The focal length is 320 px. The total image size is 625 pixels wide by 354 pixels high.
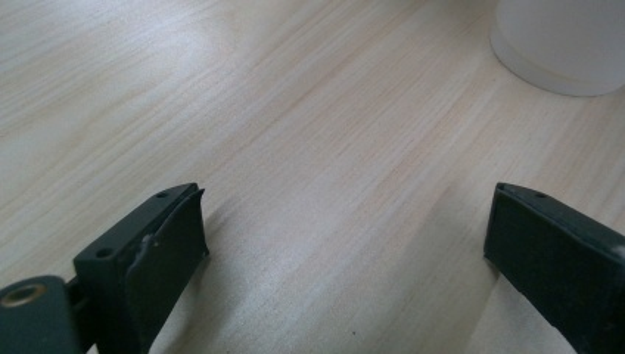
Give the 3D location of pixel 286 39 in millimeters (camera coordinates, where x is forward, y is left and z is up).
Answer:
(148, 12, 64)

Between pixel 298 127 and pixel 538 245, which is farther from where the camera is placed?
pixel 298 127

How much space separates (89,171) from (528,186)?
158 millimetres

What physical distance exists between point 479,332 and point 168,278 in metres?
0.085

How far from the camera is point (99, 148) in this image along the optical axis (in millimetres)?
121

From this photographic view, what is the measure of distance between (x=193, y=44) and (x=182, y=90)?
2.8 cm

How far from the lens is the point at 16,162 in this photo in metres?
0.118

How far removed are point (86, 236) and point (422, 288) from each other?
10.9cm

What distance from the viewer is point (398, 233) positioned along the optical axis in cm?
10.4

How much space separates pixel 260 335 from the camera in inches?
3.58

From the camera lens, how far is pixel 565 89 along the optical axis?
0.427 feet

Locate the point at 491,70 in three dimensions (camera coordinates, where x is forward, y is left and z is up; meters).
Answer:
(0.138, -0.077, 0.046)

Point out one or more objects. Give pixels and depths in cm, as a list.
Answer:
- single cup (560, 44): 11.8 cm

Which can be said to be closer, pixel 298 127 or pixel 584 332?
pixel 584 332

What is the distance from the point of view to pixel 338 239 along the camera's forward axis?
0.104 metres

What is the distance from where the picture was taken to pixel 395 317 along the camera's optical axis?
93mm

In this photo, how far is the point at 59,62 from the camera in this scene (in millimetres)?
142

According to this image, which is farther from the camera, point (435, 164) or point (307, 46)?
point (307, 46)
